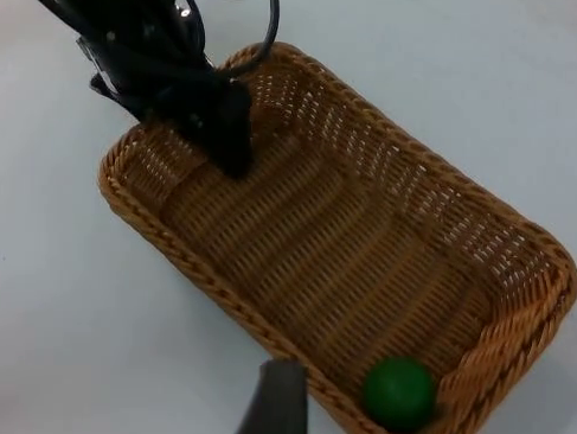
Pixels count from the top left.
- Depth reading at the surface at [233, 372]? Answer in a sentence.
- It's about 48.7 centimetres away.
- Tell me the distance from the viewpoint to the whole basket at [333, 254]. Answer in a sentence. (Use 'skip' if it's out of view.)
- That's 52.9 centimetres.
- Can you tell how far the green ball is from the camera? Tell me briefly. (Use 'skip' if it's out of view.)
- Roughly 43.5 centimetres from the viewpoint.
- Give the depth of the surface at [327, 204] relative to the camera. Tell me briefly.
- Maybe 55.2 centimetres.
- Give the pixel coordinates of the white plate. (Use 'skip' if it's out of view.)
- skip
